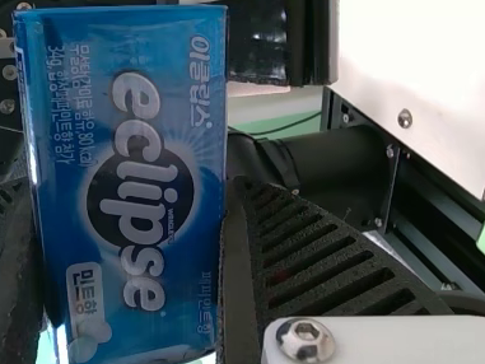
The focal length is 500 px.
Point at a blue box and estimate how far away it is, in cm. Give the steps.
Pixel: (122, 83)
Edges: (35, 198), (224, 186)
Apparent size = √((224 - 35)² + (198 - 186)²) = 189 px
True size ≈ 3.6 cm
Depth = focal length × true size / apparent size = 500 × 3.6 / 189 = 9.5 cm
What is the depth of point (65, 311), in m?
0.098
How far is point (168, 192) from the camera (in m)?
0.097
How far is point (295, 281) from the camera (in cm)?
8.1
